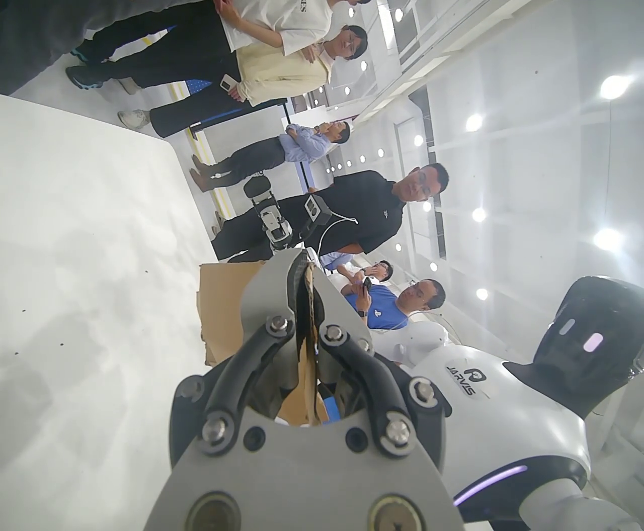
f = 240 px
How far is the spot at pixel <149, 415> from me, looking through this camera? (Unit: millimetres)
331 millimetres.
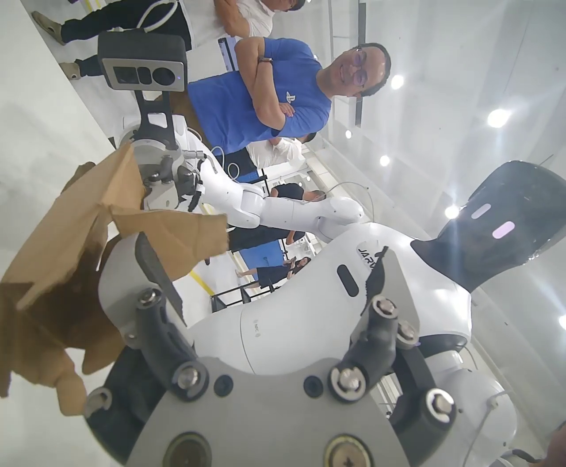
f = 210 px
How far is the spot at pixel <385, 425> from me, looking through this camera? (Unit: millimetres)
48 millimetres.
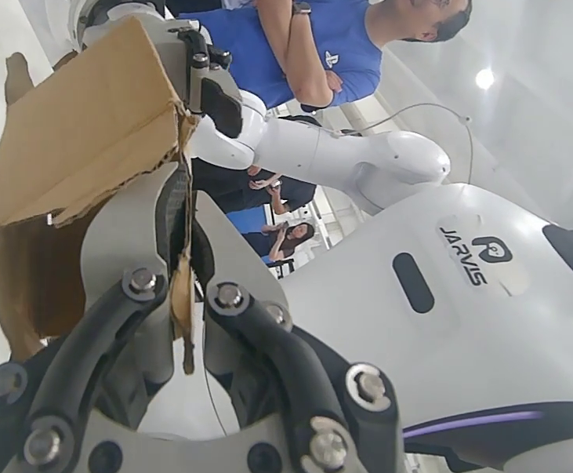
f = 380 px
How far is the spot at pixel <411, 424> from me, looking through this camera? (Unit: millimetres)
423 millimetres.
